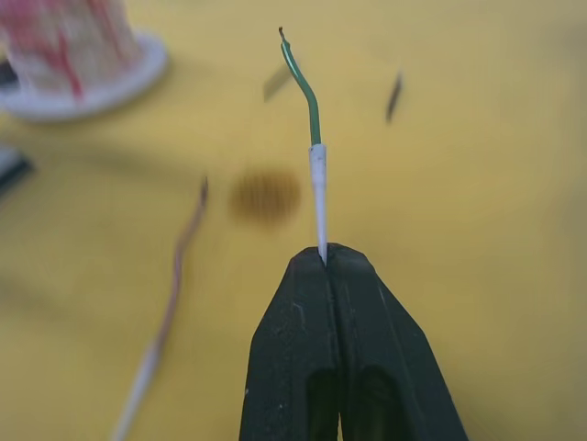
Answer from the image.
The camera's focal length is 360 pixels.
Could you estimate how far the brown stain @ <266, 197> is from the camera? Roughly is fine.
17 cm

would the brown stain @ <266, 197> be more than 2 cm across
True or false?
True

